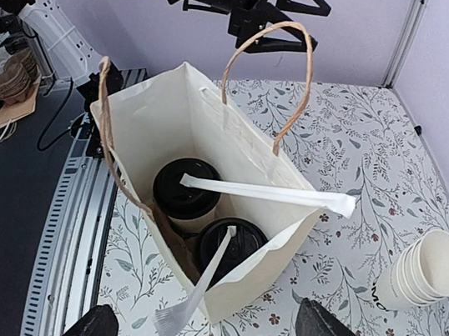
(1) To point the jaws dead-on at the cream paper bag near (x=183, y=113), how much should they move horizontally and vertically in the gripper's frame?
Solution: 2.1 cm to the left, then 0.9 cm up
(2) How far forward along the gripper's axis does the cream paper bag near (x=183, y=113) sit relative to the gripper's fingertips?
Solution: ~27.5 cm
